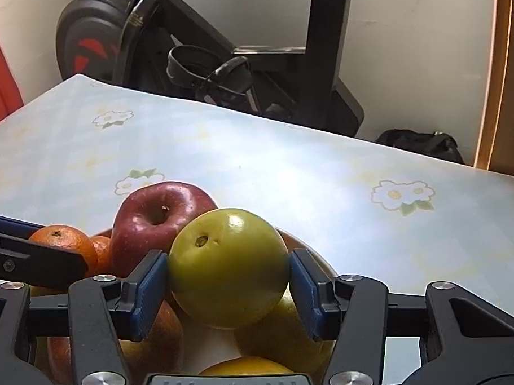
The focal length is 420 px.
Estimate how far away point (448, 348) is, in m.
0.060
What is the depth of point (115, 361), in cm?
6.2
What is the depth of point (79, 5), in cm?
93.9
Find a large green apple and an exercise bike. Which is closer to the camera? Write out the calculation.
Large green apple: pixel (227, 259), depth ≈ 12.8 cm
Exercise bike: pixel (127, 32), depth ≈ 86.1 cm
Comparison: 12.8 < 86.1
Closer to the camera: large green apple
